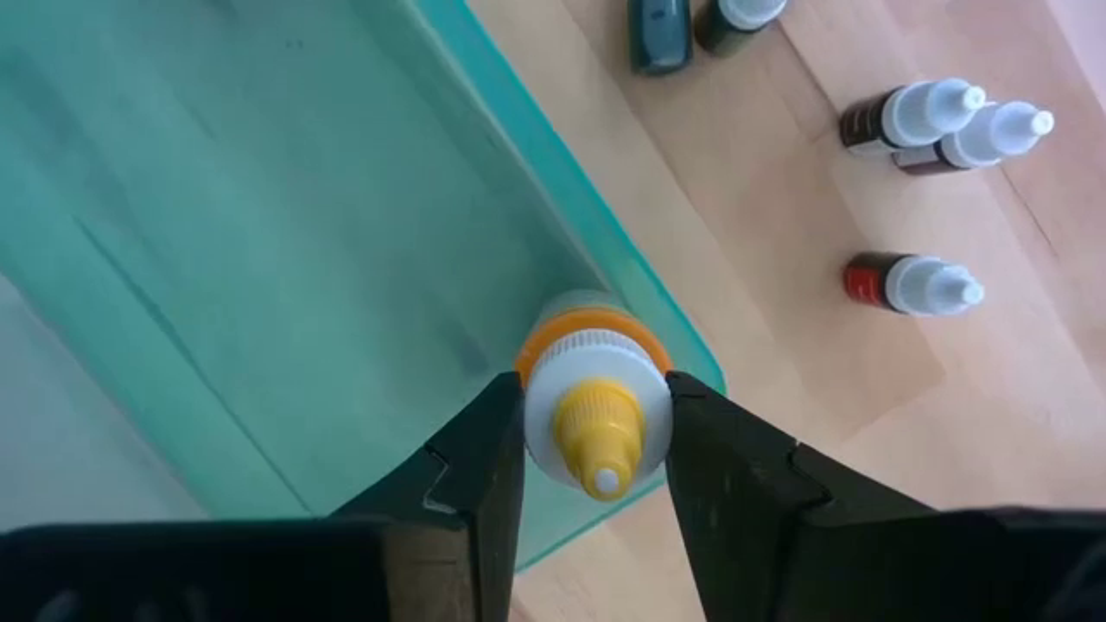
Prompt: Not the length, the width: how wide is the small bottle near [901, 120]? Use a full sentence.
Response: The physical width of the small bottle near [901, 120] comes out to 0.017 m.

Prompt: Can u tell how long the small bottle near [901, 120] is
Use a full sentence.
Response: Based on the photo, the length of the small bottle near [901, 120] is estimated at 0.045 m.

